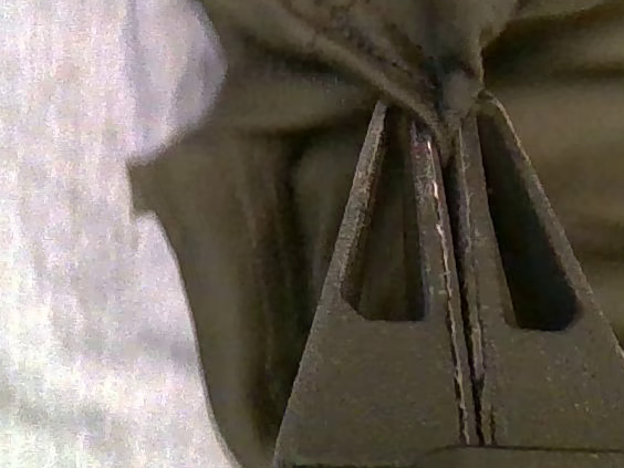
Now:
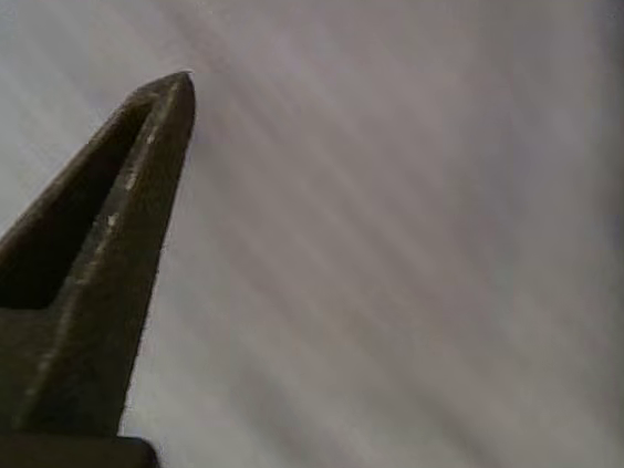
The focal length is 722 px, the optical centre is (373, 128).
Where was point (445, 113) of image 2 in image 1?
[115, 84]
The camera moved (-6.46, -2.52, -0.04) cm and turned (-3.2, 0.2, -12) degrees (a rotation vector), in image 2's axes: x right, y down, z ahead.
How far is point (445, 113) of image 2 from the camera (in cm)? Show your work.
Same point in image 1: (115, 84)
Lens distortion: small
Without the rotation = (115, 84) rotated by (3.2, -0.2, 12) degrees = (129, -10)
Shift in x = 129 - 445 = -316 px
Pixels from centre = 129 - 373 = -244 px
Depth = (focal length * move right - pixels from centre * move ahead) / shift = (722 * (-6.46) - (-244) * (-0.04)) / (-316) = (-4664.12 - 9.76) / (-316) = -4673.88 / (-316) = 14.8 cm
